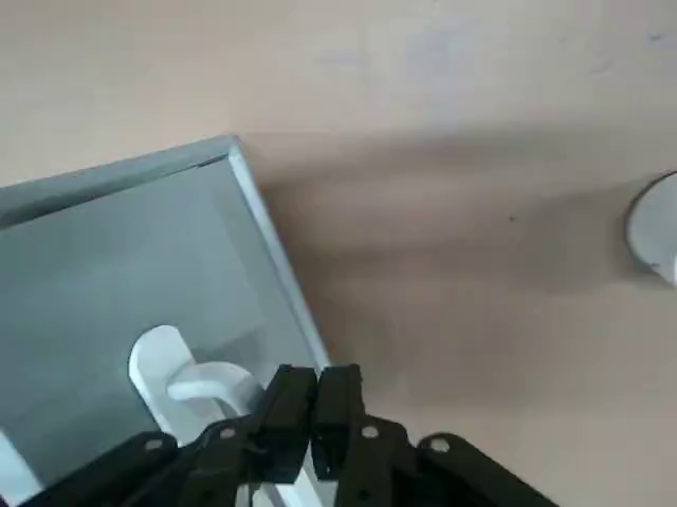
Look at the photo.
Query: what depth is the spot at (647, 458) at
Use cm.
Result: 42.7 centimetres
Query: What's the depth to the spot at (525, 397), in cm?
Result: 42.6 centimetres
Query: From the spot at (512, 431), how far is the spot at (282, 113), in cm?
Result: 40.7 centimetres
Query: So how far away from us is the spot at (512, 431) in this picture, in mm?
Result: 445 millimetres
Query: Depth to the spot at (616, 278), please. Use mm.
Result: 364 millimetres
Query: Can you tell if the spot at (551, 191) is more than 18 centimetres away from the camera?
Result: Yes
